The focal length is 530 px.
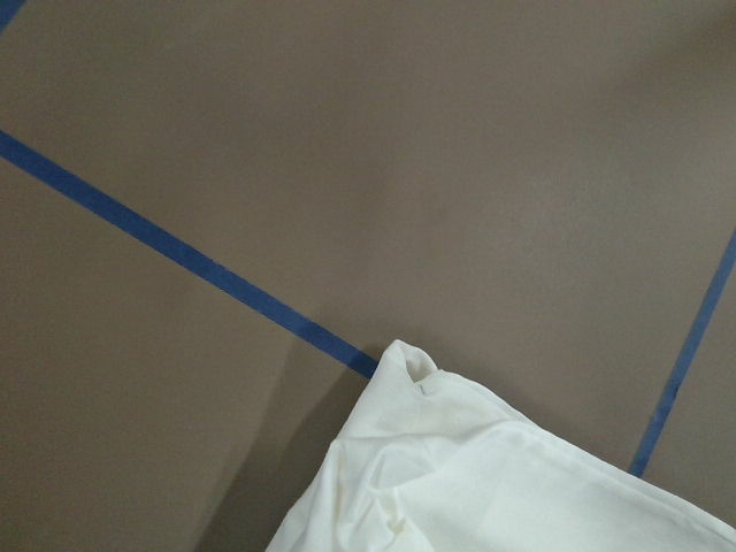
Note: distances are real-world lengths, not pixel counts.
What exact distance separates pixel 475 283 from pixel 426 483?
4.14 inches

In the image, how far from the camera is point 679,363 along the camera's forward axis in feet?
1.030

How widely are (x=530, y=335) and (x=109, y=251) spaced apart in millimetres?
217

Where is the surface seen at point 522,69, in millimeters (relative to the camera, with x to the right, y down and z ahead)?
(87, -118, 302)

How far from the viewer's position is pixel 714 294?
12.72 inches

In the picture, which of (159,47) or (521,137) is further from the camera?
(521,137)

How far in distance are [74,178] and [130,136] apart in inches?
1.25

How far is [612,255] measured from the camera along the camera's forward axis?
0.309 metres

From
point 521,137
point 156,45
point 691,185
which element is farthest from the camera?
point 691,185

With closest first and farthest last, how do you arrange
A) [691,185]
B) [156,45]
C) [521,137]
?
1. [156,45]
2. [521,137]
3. [691,185]

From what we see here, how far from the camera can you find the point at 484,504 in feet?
0.869

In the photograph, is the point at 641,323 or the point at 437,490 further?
the point at 641,323

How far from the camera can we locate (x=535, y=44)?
0.999 feet

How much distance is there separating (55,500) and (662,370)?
321 millimetres

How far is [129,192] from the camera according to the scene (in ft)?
0.816

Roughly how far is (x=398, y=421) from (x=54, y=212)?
0.605ft

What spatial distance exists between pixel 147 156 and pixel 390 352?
148 millimetres

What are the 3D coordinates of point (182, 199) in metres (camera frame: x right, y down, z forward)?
(-0.088, -0.038, 0.254)

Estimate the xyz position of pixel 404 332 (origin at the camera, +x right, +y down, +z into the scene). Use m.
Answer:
(0.018, 0.028, 0.277)

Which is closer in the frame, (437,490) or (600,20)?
(437,490)

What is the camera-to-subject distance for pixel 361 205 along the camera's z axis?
27.5cm

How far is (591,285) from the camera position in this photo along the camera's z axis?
0.999 ft

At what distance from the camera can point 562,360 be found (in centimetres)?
29.7
